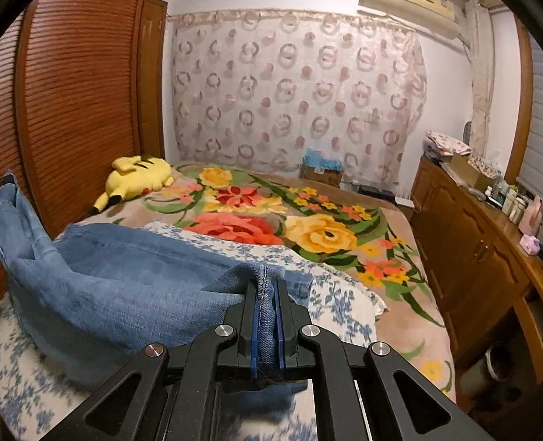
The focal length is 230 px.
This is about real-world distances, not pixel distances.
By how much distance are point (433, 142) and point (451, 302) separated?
1.179 m

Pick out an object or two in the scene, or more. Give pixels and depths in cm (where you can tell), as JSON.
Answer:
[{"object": "bed", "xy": [396, 309], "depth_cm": 57.4}, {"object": "blue-flowered sheet", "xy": [341, 309]}]

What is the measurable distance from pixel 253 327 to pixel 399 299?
687mm

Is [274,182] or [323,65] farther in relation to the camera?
[323,65]

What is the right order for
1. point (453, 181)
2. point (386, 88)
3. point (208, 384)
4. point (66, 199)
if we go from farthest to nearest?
point (386, 88), point (453, 181), point (66, 199), point (208, 384)

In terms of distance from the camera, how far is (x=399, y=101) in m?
1.457

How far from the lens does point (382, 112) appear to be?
5.054 feet

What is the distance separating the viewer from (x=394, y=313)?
0.563 m

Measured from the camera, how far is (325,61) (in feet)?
4.800

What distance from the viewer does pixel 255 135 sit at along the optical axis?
1851 millimetres

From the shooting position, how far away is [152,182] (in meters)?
0.958

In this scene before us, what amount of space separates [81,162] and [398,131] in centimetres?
202.4

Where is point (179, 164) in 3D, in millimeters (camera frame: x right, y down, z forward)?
(-535, -332, 1276)

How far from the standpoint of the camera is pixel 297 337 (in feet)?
0.254

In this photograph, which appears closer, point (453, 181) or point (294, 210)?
point (294, 210)

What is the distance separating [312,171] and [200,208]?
99.6 centimetres

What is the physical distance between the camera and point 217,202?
98.0cm

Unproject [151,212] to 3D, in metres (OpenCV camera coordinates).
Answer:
(-0.453, -0.034, 0.806)
